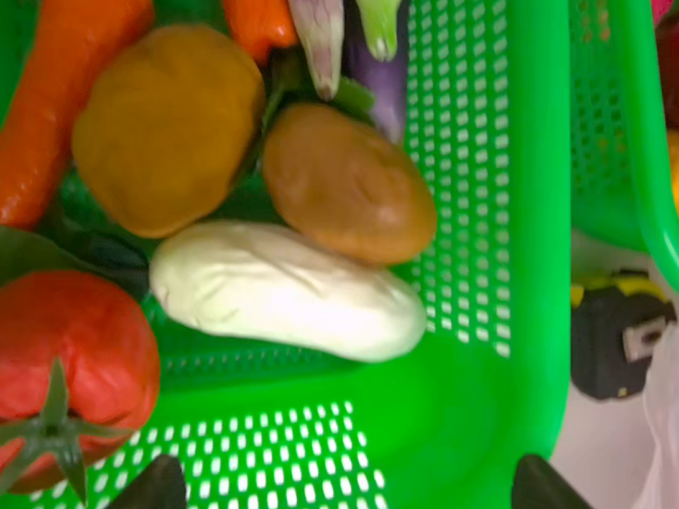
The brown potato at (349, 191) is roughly 51 mm across.
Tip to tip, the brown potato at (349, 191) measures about 82 mm.
